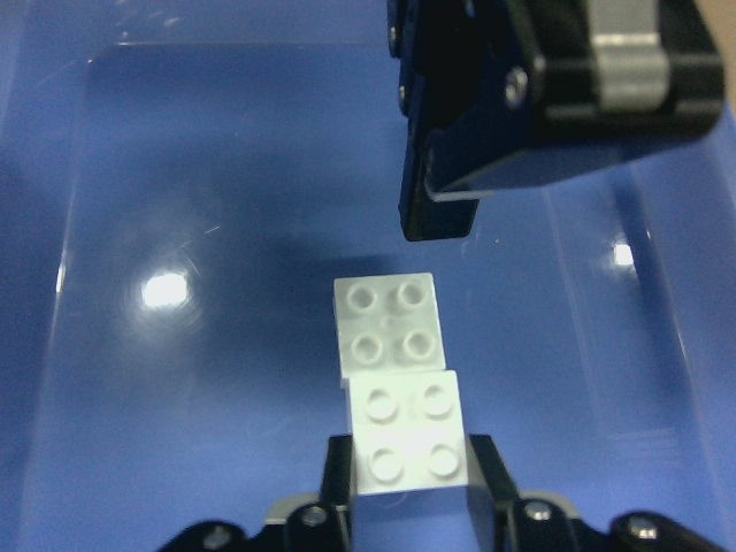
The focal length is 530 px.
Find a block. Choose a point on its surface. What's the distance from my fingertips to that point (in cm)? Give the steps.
Where the fingertips would meet: pixel (409, 468), depth ~ 16.0 cm
Block: pixel (405, 414), depth ~ 15.2 cm
Forward = object depth - fingertip depth = 15.2 - 16.0 = -0.8 cm
Right of the fingertips ~ -0.2 cm
Down from the fingertips ~ -1.8 cm
Straight-line distance = sqrt(forward**2 + right**2 + down**2) = sqrt((-0.8)**2 + (-0.2)**2 + (-1.8)**2) = 2.0 cm
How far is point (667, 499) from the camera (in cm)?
17.3
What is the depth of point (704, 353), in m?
0.18
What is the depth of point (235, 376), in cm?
17.7
